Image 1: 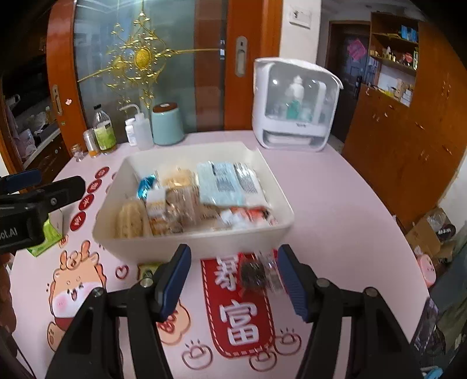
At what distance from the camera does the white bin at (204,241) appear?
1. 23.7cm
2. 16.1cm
1
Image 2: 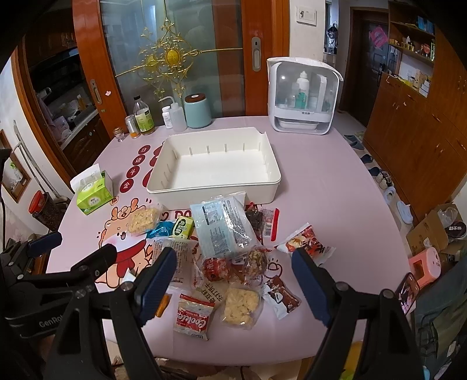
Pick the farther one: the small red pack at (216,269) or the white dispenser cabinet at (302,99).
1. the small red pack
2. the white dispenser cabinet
2
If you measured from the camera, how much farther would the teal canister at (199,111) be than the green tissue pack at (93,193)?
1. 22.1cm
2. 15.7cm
1
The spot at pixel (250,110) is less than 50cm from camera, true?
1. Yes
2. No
2
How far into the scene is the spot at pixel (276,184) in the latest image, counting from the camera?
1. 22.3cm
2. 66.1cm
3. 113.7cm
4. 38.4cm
4
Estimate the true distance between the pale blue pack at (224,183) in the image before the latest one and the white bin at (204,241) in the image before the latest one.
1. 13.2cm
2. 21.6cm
1
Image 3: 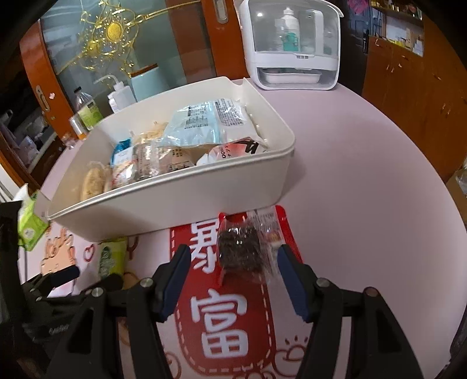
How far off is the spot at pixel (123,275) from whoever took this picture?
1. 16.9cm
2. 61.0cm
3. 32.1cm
1
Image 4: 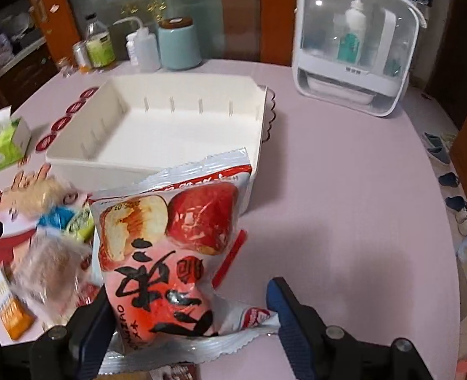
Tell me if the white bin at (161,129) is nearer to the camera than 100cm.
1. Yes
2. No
1
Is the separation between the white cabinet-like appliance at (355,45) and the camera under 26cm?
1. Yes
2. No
2
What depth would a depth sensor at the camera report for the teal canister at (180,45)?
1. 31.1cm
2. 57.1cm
2
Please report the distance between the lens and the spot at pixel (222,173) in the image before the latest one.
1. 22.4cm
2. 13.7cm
2
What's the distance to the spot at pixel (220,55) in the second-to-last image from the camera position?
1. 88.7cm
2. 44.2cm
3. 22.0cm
2
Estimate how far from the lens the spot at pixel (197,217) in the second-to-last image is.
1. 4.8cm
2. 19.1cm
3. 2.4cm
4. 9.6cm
2
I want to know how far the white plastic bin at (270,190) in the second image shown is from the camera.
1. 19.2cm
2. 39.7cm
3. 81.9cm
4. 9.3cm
2
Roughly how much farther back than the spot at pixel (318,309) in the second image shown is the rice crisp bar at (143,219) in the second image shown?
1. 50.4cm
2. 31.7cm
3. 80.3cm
2
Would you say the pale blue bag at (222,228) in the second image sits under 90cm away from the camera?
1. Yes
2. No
1
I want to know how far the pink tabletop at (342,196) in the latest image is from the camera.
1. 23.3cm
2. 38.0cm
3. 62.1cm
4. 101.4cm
2
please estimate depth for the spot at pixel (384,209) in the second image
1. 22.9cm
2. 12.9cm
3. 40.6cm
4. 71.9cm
3
